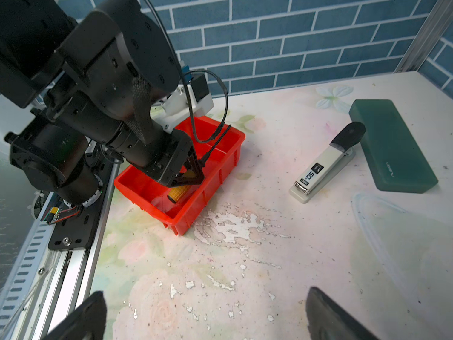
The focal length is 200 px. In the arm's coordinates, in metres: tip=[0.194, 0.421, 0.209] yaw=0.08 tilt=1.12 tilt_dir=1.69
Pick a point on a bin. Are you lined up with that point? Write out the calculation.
Bin: at (208, 188)
Going straight down, the gripper lands at: (213, 327)
Error right in the image: about 0.000 m
Error up in the image: about 0.176 m
Image right, in the arm's axes = (cos(yaw), sin(yaw)) = (cos(0.08), sin(0.08)) = (0.997, 0.080)
Image up, in the arm's axes = (-sin(yaw), cos(yaw)) = (-0.080, 0.997)
Move = error right * image right + error up * image up = 0.000 * (0.997, 0.080) + 0.176 * (-0.080, 0.997) = (-0.014, 0.175) m
Goal = tip + move = (0.194, 0.421) + (-0.014, 0.175) = (0.180, 0.596) m
Length of the move = sqrt((-0.014)^2 + 0.175^2) = 0.176 m
Lined up (within 0.02 m)? 0.176 >= 0.02, so no
